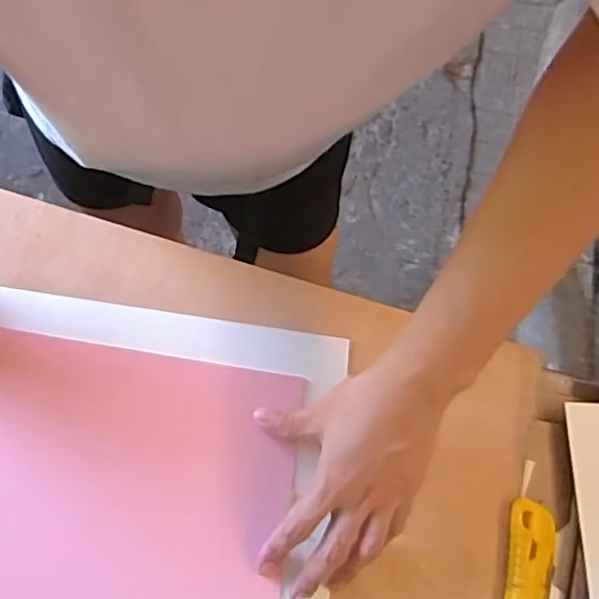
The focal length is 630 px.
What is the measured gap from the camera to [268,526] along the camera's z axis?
17.78 inches

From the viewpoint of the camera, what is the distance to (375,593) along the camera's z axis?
1.484 feet

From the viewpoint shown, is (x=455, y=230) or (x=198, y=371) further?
(x=455, y=230)

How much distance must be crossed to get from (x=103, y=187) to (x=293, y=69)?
297 millimetres

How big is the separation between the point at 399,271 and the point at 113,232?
99.5 cm

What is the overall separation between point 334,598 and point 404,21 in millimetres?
370

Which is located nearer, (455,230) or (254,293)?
(254,293)

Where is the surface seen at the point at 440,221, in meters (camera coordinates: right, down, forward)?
(0.302, -0.172, 1.476)

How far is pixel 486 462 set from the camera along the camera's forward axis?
0.50m

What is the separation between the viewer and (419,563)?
1.527ft

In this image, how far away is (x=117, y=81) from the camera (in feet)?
1.22

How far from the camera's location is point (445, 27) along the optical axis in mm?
338

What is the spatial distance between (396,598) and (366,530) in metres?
0.07

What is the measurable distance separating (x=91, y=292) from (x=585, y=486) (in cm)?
40.7

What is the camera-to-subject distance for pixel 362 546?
0.42 m

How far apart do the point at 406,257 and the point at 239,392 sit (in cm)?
101.8

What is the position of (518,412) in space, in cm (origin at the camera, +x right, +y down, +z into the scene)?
(16.7, 9.0, 52.2)

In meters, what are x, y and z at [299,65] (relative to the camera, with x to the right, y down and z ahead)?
(-0.002, -0.130, 0.361)

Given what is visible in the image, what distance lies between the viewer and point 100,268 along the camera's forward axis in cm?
49.3

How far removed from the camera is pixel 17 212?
1.659 ft
